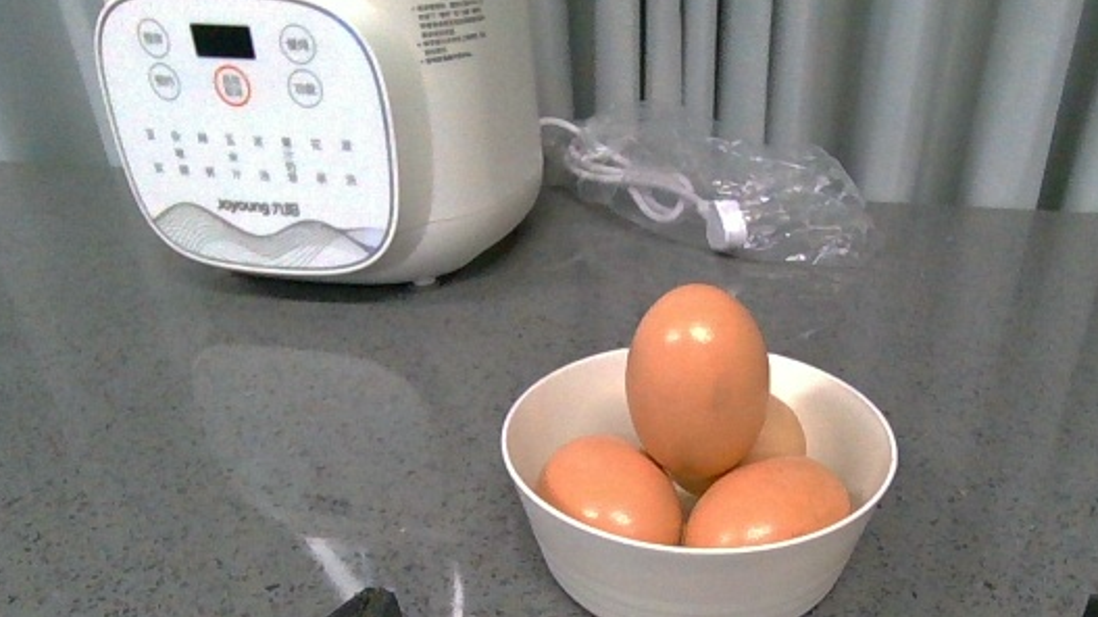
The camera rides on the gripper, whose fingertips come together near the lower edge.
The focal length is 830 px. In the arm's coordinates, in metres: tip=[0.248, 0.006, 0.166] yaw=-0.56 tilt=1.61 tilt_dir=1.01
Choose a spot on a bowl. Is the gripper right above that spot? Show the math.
Bowl: at (659, 590)
Where the gripper would land: below the picture
Gap right in the picture ~ -0.009 m
Gap up in the picture ~ 0.095 m
Picture right, in the arm's axes = (cos(yaw), sin(yaw)) = (cos(-0.56), sin(-0.56)) = (0.847, -0.531)
Picture up, in the arm's axes = (-sin(yaw), cos(yaw)) = (0.531, 0.847)
Move = gap right * picture right + gap up * picture up = -0.009 * (0.847, -0.531) + 0.095 * (0.531, 0.847) = (0.043, 0.085) m
Target = tip + move = (0.248, 0.006) + (0.043, 0.085) = (0.291, 0.091) m
Length of the move = sqrt(0.043**2 + 0.085**2) = 0.095 m
Lined up (within 0.02 m)? 0.095 >= 0.02, so no
